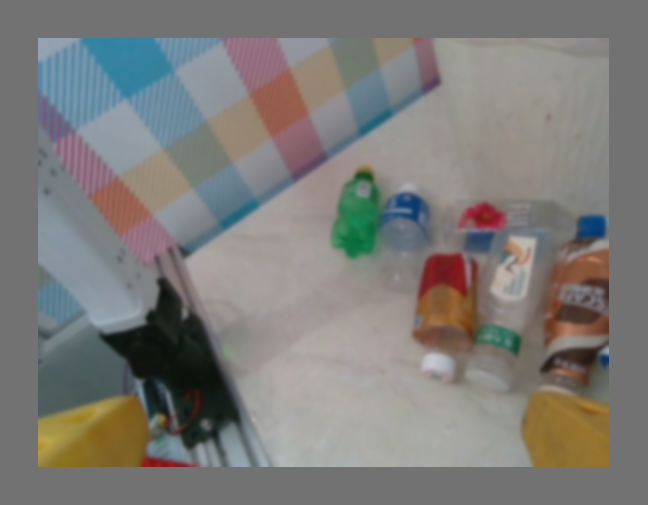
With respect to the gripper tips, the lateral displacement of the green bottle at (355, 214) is 33 mm right.
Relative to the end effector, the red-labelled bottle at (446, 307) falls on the right.
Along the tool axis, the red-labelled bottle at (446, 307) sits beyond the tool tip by 248 mm.
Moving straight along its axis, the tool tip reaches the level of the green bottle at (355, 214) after 422 mm.
